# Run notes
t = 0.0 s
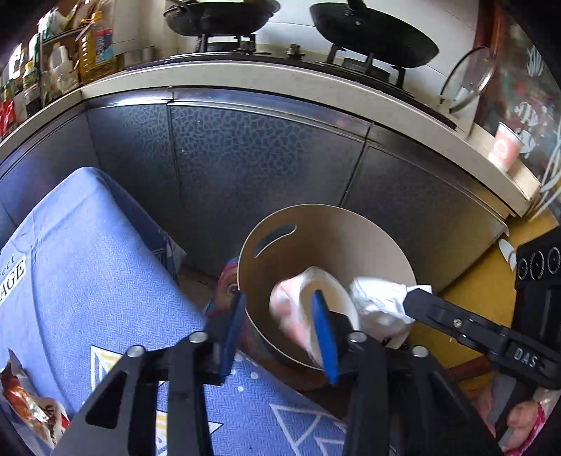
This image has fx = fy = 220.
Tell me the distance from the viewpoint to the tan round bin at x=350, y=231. About 0.293 m from the camera.
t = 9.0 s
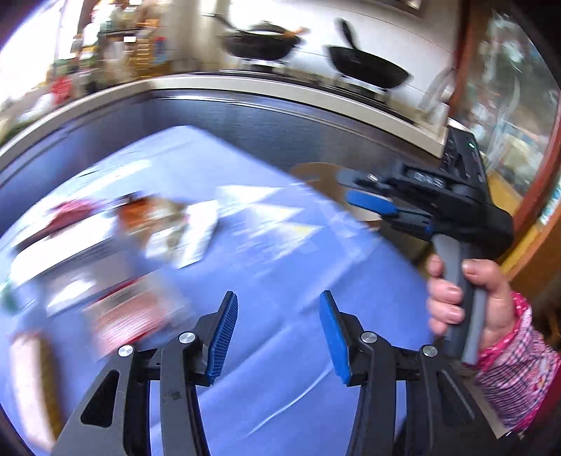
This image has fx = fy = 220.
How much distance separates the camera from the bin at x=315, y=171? I'd say 0.477 m.
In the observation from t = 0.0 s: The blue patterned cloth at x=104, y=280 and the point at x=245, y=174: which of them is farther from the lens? The point at x=245, y=174 sits farther back.
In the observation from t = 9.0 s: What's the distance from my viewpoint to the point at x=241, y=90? About 0.493 m from the camera.
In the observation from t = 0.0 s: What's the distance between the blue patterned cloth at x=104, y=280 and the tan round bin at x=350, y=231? That's roughly 0.297 m.
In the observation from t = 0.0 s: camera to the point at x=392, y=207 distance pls It's about 0.345 m away.
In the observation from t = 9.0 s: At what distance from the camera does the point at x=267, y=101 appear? The point at x=267, y=101 sits about 0.508 m away.
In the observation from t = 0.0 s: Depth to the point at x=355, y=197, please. 0.359 m or so.
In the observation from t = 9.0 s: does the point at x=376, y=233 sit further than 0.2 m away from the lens Yes
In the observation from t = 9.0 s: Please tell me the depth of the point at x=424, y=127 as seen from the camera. Its depth is about 0.554 m.
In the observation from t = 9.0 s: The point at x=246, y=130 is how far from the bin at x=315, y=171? Roughly 0.274 m in a straight line.
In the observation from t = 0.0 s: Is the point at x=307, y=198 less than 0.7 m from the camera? Yes
